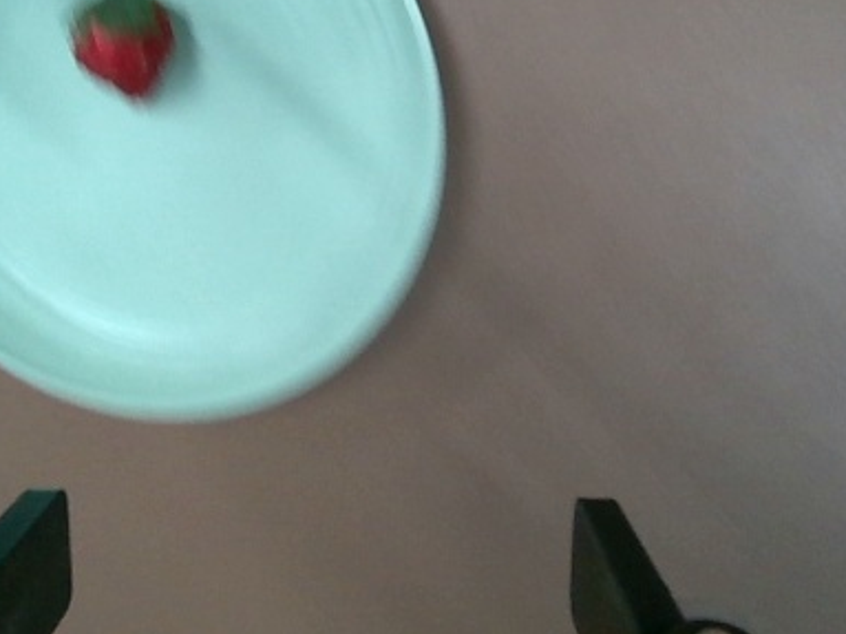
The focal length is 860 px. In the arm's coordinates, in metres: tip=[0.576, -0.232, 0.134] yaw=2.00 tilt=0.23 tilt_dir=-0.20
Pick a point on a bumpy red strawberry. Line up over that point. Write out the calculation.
Bumpy red strawberry: pixel (127, 25)
Spot straight below the gripper: (395, 309)
Gap right in the picture ~ -0.078 m
Gap up in the picture ~ 0.093 m
Picture right, in the arm's axes = (cos(yaw), sin(yaw)) = (cos(2.00), sin(2.00)) = (-0.416, 0.909)
Picture up, in the arm's axes = (-sin(yaw), cos(yaw)) = (-0.909, -0.416)
Move = gap right * picture right + gap up * picture up = -0.078 * (-0.416, 0.909) + 0.093 * (-0.909, -0.416) = (-0.052, -0.110) m
New position = tip + move = (0.576, -0.232) + (-0.052, -0.110) = (0.524, -0.342) m
Distance to move = sqrt((-0.052)**2 + (-0.110)**2) = 0.122 m
Lined up already (within 0.02 m)? 0.122 >= 0.02, so no
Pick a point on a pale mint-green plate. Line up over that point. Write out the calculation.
Pale mint-green plate: pixel (184, 255)
Spot straight below the gripper: (395, 309)
Gap right in the picture ~ -0.074 m
Gap up in the picture ~ 0.014 m
Picture right, in the arm's axes = (cos(yaw), sin(yaw)) = (cos(2.00), sin(2.00)) = (-0.416, 0.909)
Picture up, in the arm's axes = (-sin(yaw), cos(yaw)) = (-0.909, -0.416)
Move = gap right * picture right + gap up * picture up = -0.074 * (-0.416, 0.909) + 0.014 * (-0.909, -0.416) = (0.018, -0.073) m
New position = tip + move = (0.576, -0.232) + (0.018, -0.073) = (0.594, -0.305) m
Distance to move = sqrt(0.018**2 + (-0.073)**2) = 0.075 m
Lined up already (within 0.02 m)? 0.075 >= 0.02, so no
